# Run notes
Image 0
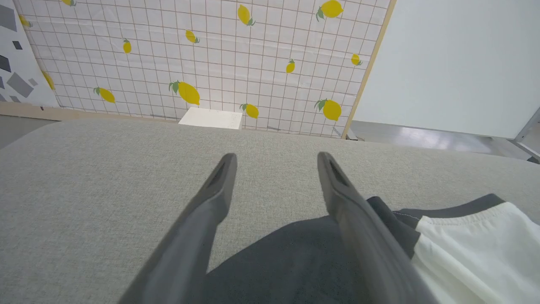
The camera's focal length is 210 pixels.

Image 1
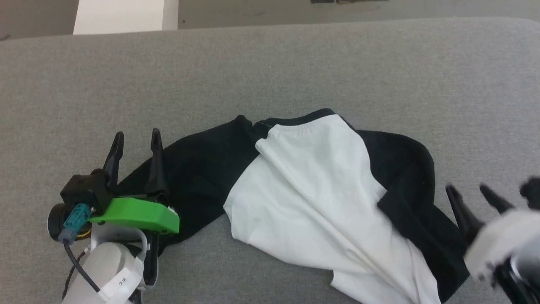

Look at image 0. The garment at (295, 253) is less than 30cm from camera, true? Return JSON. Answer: {"answer": true}
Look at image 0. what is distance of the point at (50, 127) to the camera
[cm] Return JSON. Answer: {"answer_cm": 33.6}
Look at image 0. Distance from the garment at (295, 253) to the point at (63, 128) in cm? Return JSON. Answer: {"answer_cm": 41.2}
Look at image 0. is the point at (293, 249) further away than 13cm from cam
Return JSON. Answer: {"answer": true}
